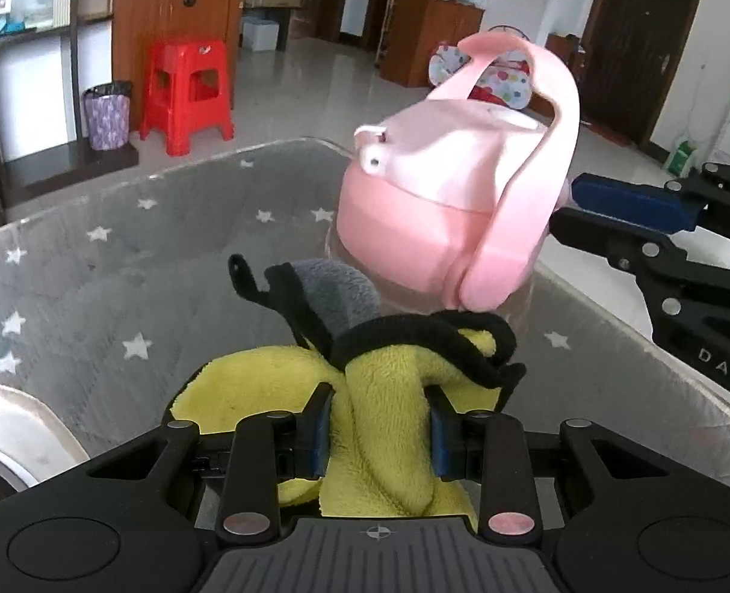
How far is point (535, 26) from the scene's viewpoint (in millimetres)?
3127

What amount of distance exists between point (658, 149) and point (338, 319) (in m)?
4.557

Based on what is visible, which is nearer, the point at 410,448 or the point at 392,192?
the point at 410,448

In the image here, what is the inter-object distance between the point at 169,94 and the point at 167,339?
1.938m

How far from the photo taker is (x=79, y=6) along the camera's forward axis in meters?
1.321

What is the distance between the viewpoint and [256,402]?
0.440 ft

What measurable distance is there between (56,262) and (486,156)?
0.373m

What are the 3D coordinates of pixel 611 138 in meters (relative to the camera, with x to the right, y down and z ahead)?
(2.388, -1.532, 3.695)

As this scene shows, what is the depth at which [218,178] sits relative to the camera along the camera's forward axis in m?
0.483

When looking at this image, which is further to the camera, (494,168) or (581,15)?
(581,15)

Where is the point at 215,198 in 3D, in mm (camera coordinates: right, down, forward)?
(-158, -102, 449)

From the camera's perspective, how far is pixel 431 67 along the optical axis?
3.352m

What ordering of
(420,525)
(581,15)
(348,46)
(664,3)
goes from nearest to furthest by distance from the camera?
1. (420,525)
2. (664,3)
3. (581,15)
4. (348,46)

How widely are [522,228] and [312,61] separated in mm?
4170

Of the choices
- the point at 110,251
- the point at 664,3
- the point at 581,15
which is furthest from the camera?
the point at 581,15

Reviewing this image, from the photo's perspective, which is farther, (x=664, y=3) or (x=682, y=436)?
(x=664, y=3)

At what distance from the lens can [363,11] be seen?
4194 millimetres

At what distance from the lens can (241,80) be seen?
2904mm

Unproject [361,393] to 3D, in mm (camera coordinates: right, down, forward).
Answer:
(-1, 25, 114)

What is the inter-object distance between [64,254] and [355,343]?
1.166ft

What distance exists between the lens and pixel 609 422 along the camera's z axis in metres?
0.305

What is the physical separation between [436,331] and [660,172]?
4282 mm

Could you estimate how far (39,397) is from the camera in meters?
0.237
